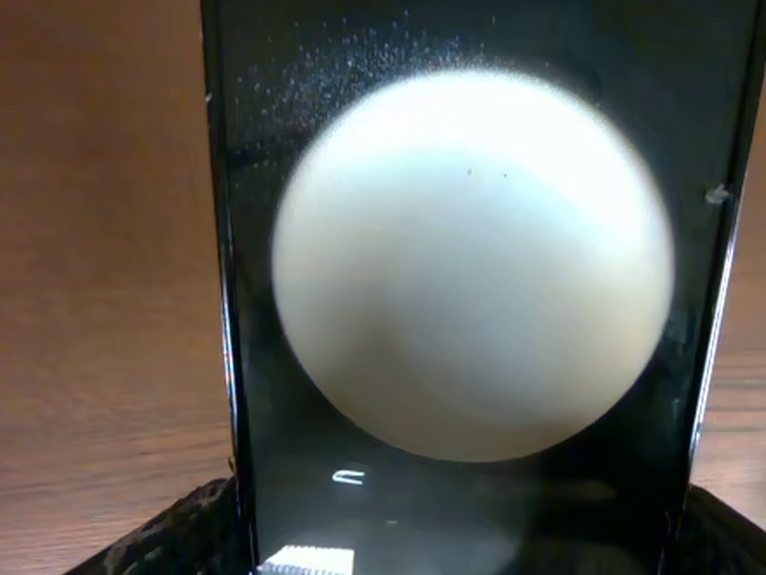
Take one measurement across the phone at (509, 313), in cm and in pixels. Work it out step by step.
True size: about 7.4 cm
Endpoints: (225, 313), (719, 313)
Size in pixels = 719 - 225 = 494 px
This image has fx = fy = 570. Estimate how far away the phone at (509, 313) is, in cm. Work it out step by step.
Distance = focal length * true size / size in pixels = 570 * 7.4 / 494 = 8.5 cm
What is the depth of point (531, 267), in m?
0.079
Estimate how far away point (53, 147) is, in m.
0.245
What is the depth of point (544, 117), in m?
0.073
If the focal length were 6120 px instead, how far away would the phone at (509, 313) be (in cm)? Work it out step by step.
Distance = focal length * true size / size in pixels = 6120 * 7.4 / 494 = 91.7 cm
